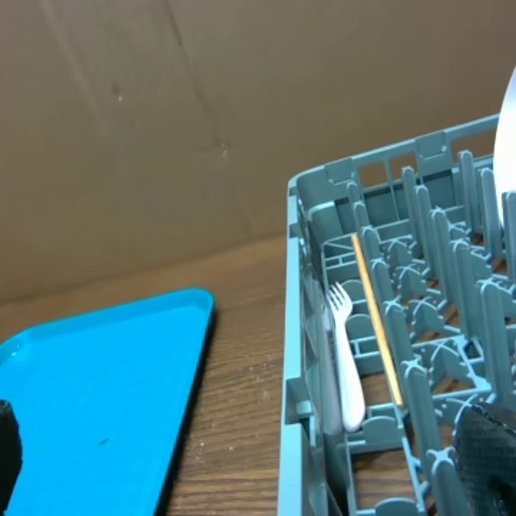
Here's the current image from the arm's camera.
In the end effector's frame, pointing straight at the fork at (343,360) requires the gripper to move down.
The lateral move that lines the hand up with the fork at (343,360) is 7.0 centimetres to the right.
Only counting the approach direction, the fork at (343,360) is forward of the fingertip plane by 18.8 centimetres.
